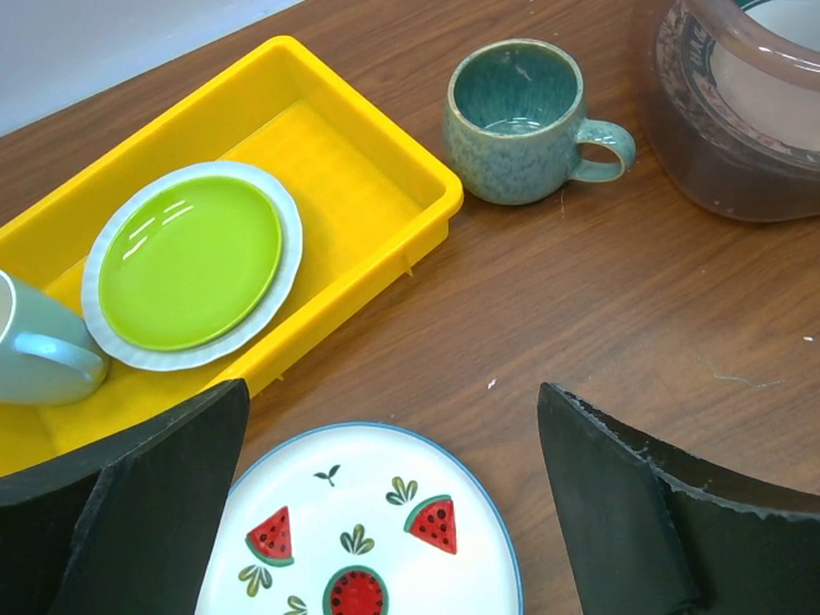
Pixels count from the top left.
Taking rightward in the camera view as positive, is the sideways position of the grey-green mug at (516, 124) minus that of the gripper negative or positive? Positive
If the lime-green plate at (192, 262) were slid straight up to the top edge of the photo, would it still be in the right half? No
